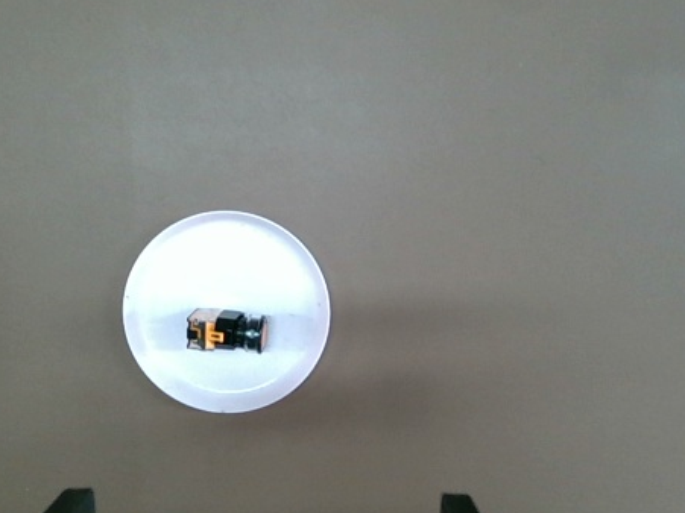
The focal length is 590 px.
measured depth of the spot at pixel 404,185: 54.3 centimetres
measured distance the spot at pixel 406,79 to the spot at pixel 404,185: 9.3 centimetres
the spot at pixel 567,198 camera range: 55.9 centimetres
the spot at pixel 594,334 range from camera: 57.4 centimetres
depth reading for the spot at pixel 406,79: 53.5 centimetres
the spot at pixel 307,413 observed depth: 55.4 centimetres
